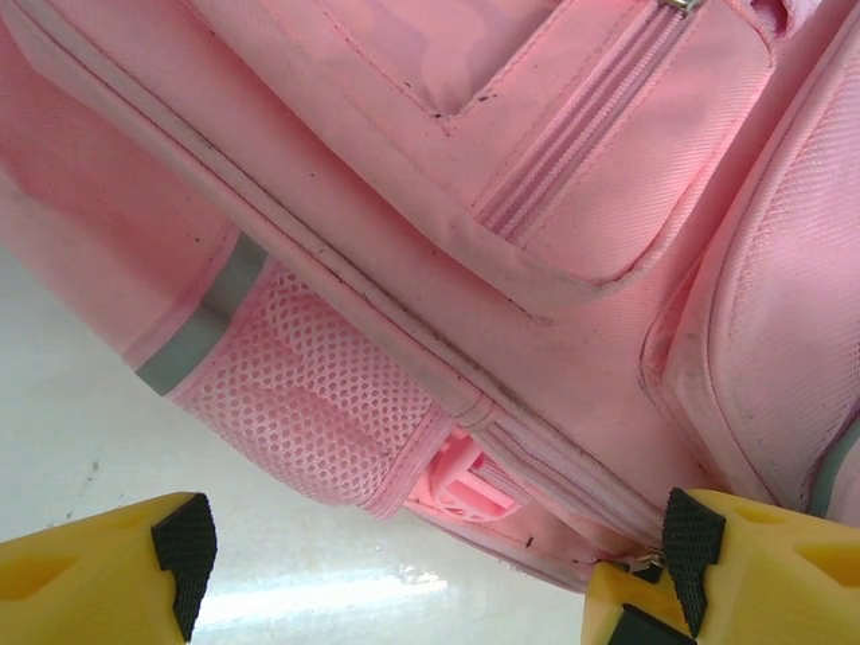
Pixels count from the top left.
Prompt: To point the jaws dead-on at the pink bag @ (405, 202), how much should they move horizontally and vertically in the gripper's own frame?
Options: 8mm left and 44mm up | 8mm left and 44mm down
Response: 8mm left and 44mm up

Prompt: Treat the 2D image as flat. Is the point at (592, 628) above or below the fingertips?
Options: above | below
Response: below

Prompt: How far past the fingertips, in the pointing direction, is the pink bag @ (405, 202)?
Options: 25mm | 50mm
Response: 50mm

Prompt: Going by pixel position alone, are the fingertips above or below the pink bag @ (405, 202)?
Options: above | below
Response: below

